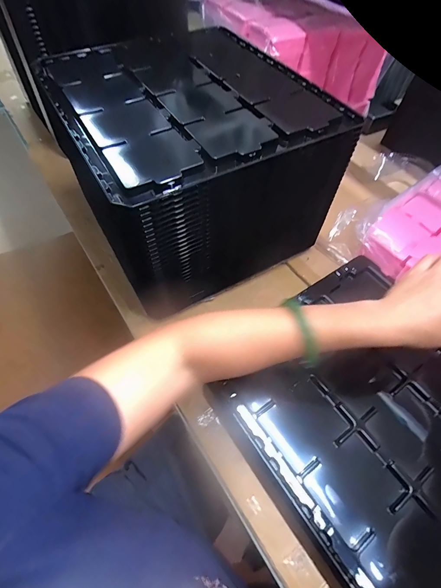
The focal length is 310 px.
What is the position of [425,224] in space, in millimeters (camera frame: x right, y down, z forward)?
(368, -125, 559)

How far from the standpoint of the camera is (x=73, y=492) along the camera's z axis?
21.1cm

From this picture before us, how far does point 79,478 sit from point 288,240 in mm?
428

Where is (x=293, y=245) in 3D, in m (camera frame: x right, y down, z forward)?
(0.128, -0.085, 0.541)

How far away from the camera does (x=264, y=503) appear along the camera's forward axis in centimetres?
38.5

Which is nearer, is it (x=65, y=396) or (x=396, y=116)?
(x=65, y=396)

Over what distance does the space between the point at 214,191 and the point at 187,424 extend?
1.039ft

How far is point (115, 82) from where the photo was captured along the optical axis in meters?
0.444

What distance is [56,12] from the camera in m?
0.517

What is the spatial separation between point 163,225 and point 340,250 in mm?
365

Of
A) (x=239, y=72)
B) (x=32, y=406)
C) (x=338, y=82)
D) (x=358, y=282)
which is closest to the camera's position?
(x=32, y=406)

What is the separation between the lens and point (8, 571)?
0.155 meters

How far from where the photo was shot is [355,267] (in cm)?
51.7

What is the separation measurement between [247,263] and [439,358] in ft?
1.286

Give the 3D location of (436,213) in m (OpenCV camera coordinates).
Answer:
(0.400, -0.149, 0.575)

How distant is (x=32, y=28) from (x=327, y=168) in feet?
1.813

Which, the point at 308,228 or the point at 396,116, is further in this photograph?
the point at 396,116

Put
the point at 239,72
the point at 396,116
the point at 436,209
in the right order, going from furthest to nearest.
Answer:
the point at 396,116
the point at 436,209
the point at 239,72

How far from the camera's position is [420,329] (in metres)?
0.317

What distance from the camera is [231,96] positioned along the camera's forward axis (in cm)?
42.2

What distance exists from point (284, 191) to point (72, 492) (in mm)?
393

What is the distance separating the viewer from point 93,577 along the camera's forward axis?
7.51 inches

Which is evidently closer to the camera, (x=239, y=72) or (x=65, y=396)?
(x=65, y=396)
